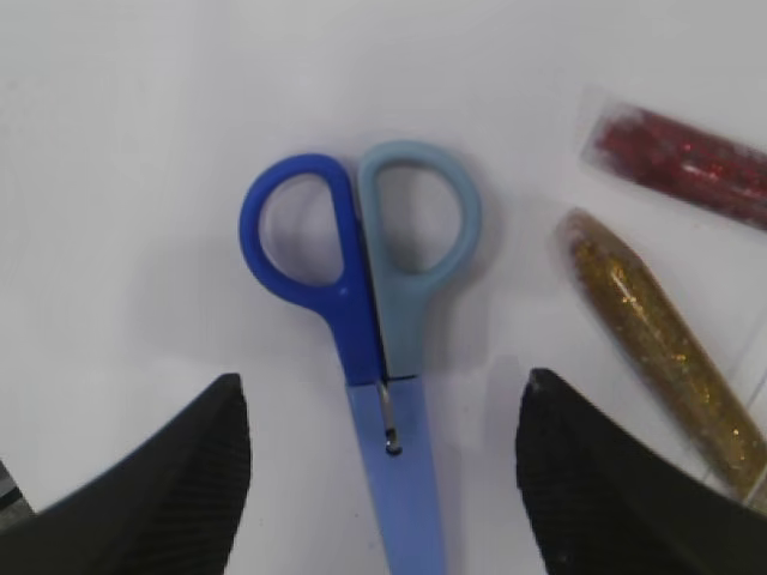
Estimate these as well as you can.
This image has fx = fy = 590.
(1) For the longest reach from an image edge to the gold glitter glue, should the arm enter from the right or left edge?
Solution: Left.
(2) With 12 o'clock as straight ahead, which is closer to the direction of the gold glitter glue for a viewer in front of the camera looking back at it: 9 o'clock or 3 o'clock?
Solution: 9 o'clock.
